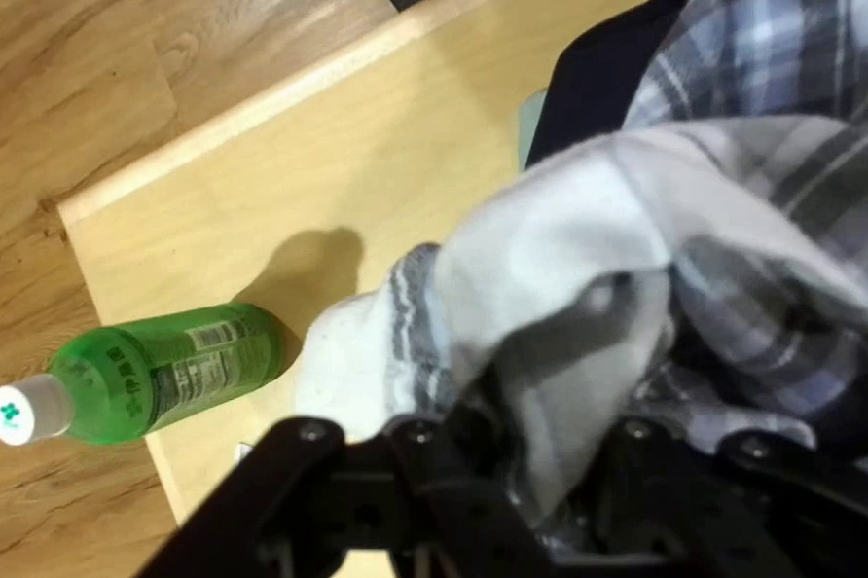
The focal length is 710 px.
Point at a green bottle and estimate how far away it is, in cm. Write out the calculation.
Position in the image: (141, 372)
Endpoints: (125, 323), (146, 433)
Size in the image = sqrt((146 - 125)^2 + (433 - 323)^2) = 112 px
Actual size: about 6.3 cm
Distance from the camera = focal length * actual size / size in the image = 710 * 6.3 / 112 = 39.9 cm
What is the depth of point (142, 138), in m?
1.065
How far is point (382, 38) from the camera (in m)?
0.464
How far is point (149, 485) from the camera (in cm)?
114.8
